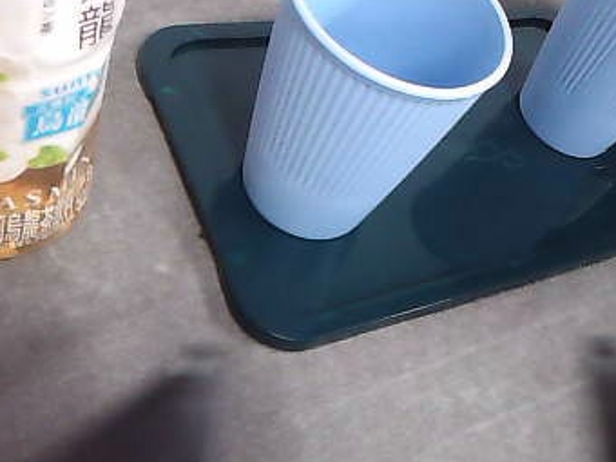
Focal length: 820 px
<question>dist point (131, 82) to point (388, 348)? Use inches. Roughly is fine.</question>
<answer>It's about 6 inches.</answer>
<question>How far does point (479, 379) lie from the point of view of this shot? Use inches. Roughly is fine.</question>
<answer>Somewhere near 13 inches.</answer>
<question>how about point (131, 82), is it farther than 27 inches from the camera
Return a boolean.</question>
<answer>False</answer>
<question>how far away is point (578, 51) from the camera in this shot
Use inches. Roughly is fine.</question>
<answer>Close to 15 inches.</answer>
